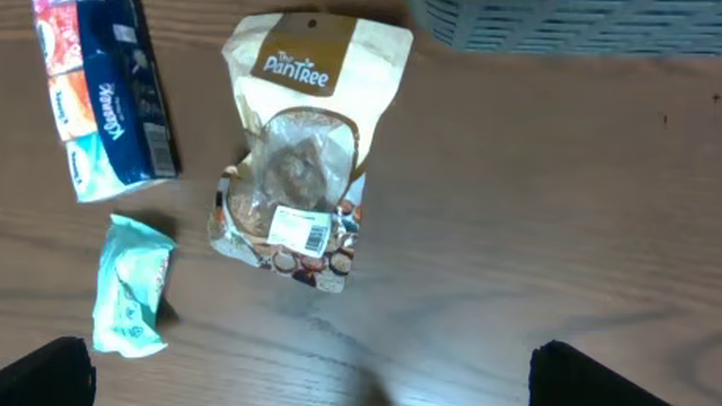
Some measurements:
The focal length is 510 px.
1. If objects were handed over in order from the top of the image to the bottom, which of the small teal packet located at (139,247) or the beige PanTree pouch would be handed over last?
the small teal packet
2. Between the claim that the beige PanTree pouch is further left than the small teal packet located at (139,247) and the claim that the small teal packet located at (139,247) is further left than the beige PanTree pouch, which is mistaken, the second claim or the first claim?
the first claim
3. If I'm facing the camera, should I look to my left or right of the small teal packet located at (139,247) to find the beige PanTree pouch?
left
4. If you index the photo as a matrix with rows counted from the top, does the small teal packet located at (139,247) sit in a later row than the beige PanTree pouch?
yes
